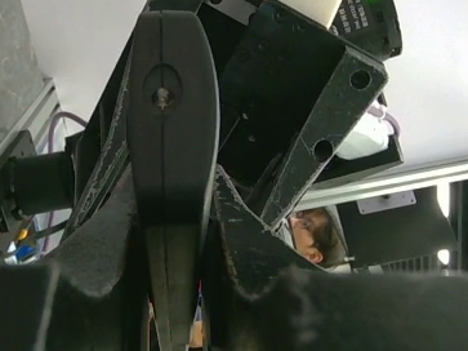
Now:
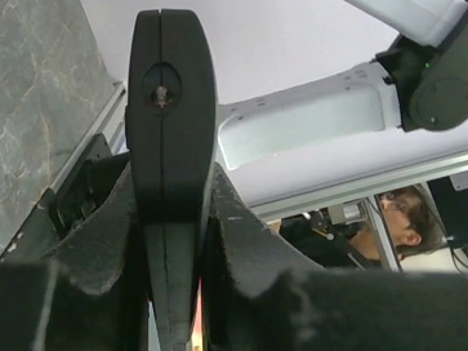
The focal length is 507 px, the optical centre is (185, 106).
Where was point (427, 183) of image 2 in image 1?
[336, 206]
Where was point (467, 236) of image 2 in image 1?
[366, 258]
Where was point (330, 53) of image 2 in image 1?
hidden
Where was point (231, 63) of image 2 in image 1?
hidden
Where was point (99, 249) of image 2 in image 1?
on the gripper
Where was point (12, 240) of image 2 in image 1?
out of view
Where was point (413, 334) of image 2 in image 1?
on the gripper
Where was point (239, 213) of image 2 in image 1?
on the gripper
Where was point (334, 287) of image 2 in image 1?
on the gripper
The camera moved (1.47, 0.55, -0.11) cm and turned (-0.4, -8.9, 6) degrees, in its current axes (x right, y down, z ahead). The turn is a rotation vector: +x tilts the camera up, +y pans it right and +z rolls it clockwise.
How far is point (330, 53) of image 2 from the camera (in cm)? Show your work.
Same point in image 1: hidden, so can't triangulate
Depth by eye ≈ 82.7 cm
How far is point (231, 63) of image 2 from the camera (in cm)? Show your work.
Same point in image 1: hidden, so can't triangulate
Depth by eye ≈ 83.7 cm
